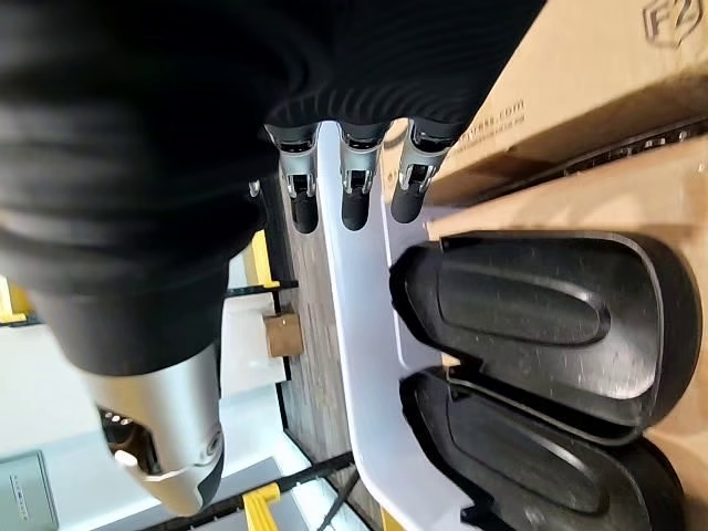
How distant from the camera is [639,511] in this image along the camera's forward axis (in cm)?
20.9

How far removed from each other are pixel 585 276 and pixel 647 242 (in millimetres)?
38

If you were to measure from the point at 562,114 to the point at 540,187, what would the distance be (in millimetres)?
64

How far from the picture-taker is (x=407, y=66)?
0.067 metres

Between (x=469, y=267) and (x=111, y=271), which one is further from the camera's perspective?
(x=469, y=267)

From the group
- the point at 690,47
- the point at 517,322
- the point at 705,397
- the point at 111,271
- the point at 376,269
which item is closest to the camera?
the point at 111,271

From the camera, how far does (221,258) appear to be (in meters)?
0.061

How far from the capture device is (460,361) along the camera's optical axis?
1.108ft

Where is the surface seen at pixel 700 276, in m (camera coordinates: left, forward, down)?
(-0.191, 0.182, -0.003)

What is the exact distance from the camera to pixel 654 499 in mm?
203

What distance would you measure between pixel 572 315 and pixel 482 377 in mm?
107

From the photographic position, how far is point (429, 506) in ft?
1.198

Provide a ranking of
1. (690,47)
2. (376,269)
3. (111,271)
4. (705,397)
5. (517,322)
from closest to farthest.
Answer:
(111,271), (690,47), (705,397), (517,322), (376,269)

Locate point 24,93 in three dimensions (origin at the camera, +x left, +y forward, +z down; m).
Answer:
(0.036, 0.039, -0.022)

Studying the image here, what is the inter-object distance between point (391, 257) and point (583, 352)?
20.7cm

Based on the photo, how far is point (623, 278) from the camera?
202 millimetres

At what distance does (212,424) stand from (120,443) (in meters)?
0.018

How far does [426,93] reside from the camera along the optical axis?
7.7 cm

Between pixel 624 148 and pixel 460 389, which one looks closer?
pixel 624 148

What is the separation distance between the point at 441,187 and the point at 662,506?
25.6 cm

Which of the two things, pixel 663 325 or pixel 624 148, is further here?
pixel 624 148

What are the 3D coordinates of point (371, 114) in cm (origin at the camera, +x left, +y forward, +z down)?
(-0.8, 8.2, -3.9)

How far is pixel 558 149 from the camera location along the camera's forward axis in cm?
23.8
